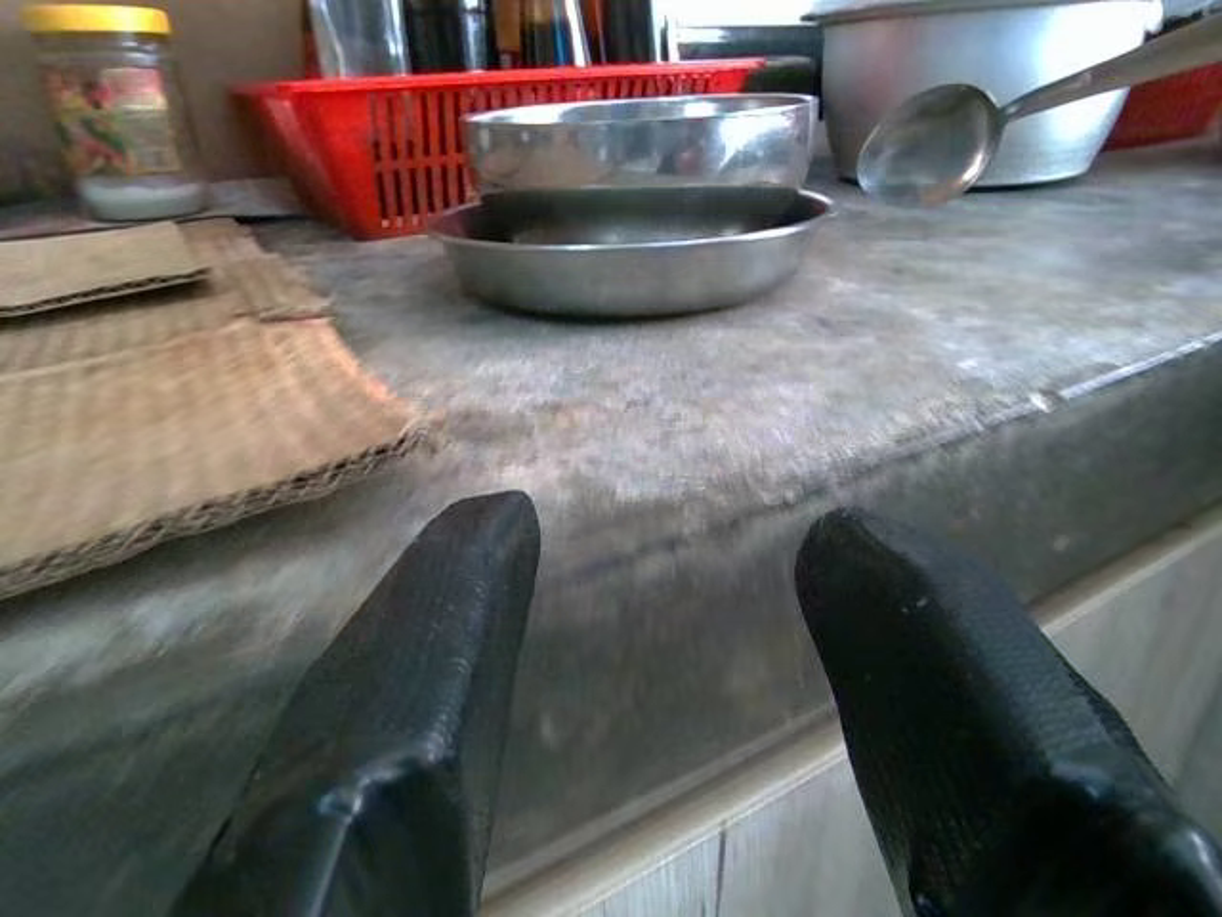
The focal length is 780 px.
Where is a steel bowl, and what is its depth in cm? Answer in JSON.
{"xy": [749, 138], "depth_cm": 27.2}
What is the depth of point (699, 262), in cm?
25.1
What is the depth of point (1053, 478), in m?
0.223
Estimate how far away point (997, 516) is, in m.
0.215
